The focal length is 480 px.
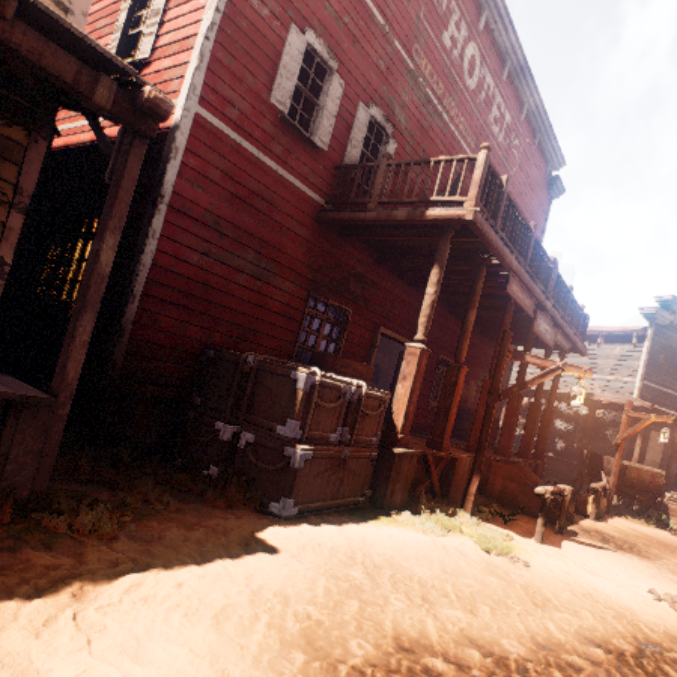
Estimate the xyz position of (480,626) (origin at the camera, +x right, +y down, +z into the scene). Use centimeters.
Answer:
(123, 248, 391)

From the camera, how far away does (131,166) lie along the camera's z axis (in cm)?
464

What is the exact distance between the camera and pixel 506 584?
514cm

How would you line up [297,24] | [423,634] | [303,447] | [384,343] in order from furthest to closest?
[384,343]
[297,24]
[303,447]
[423,634]

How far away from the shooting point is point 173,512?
199 inches

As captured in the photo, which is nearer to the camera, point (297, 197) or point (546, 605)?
point (546, 605)

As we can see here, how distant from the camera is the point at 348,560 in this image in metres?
4.81

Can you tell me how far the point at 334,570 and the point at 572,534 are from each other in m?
6.69

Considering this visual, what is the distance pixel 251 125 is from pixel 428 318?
4153mm

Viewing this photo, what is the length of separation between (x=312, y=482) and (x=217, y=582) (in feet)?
7.85

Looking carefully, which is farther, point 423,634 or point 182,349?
point 182,349

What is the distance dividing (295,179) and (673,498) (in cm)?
1615

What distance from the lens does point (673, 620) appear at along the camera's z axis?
16.9 ft

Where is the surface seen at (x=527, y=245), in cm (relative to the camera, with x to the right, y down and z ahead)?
(394, -189, 979)

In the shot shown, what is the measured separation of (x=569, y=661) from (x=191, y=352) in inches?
246

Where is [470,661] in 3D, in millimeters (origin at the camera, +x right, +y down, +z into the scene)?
(962, 2354, 3301)

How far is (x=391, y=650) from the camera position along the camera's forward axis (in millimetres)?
3202

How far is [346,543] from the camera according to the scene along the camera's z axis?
5.31 m

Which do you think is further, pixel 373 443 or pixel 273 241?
pixel 273 241

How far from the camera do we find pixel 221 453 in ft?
21.2

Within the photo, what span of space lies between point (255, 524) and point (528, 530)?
18.2ft

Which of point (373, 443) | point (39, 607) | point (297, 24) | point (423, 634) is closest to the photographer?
point (39, 607)

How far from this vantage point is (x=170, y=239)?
7203 mm
